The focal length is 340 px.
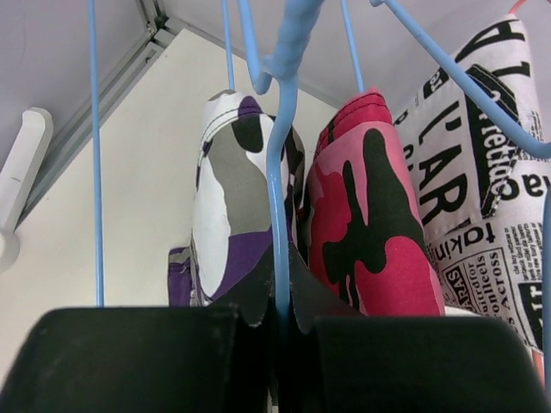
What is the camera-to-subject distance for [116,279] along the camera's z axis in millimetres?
406

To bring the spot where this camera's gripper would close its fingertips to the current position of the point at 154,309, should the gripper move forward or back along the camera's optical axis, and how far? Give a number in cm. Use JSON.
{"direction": "back", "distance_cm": 11.4}

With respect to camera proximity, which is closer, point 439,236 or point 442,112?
point 439,236

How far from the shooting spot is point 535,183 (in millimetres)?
212

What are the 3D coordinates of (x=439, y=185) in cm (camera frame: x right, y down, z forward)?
(12.7, -1.7, 26.7)

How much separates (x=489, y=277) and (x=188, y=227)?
0.335 m

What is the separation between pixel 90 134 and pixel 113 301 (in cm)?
23.1

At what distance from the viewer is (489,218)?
218 mm

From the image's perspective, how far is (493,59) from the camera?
0.250 m

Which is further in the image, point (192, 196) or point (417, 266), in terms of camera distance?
point (192, 196)

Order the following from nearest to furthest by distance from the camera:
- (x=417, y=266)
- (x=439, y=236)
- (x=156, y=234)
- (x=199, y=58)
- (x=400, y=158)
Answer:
(x=417, y=266) → (x=400, y=158) → (x=439, y=236) → (x=156, y=234) → (x=199, y=58)

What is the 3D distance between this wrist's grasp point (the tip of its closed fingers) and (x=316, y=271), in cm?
12.1

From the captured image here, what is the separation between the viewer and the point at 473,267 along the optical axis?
22.0cm

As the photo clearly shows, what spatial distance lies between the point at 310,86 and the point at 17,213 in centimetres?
42.9

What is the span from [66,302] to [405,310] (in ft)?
1.271

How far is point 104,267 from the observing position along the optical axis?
0.409 meters

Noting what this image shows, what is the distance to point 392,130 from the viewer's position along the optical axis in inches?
8.57

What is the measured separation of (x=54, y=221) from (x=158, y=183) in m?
0.135

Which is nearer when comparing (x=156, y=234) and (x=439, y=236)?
(x=439, y=236)

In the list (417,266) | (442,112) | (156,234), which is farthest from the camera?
(156,234)

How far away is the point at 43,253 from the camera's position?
0.406 m

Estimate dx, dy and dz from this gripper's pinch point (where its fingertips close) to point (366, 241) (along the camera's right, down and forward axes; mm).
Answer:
(51, 2, 53)

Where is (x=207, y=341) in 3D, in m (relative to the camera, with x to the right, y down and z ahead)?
(-0.007, 0.013, 0.032)

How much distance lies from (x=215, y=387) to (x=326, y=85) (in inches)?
20.03

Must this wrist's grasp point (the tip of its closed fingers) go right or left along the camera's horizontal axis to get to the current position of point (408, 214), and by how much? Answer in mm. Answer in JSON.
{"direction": "right", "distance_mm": 74}

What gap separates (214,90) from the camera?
0.493 meters

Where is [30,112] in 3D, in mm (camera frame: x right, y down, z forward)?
(-319, -121, 425)
